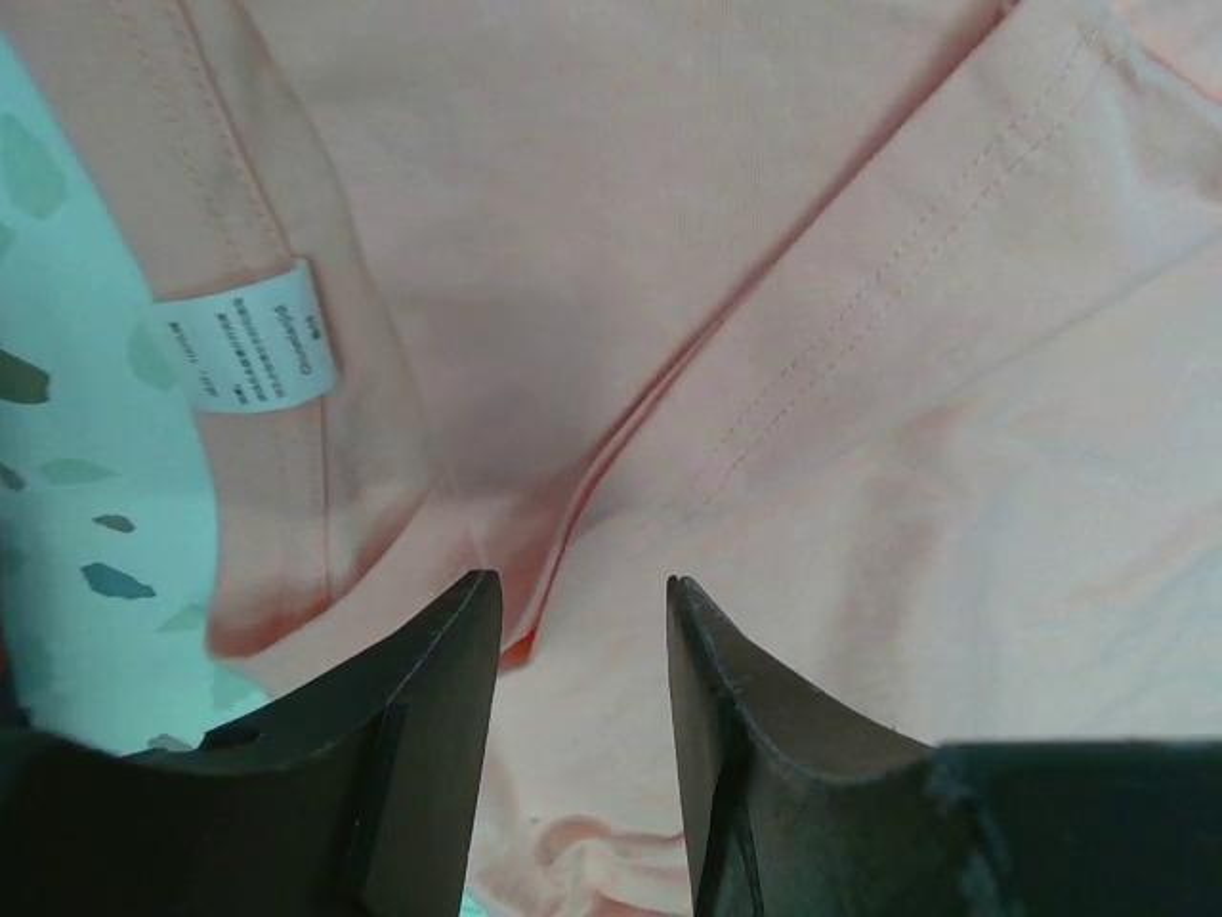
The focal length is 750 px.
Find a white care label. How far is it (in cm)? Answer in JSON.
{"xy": [249, 348], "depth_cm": 14.5}
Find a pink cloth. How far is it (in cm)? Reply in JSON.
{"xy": [808, 306], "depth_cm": 16.4}
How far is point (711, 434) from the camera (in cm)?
17.8
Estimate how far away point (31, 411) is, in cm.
15.3
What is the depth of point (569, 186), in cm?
14.5
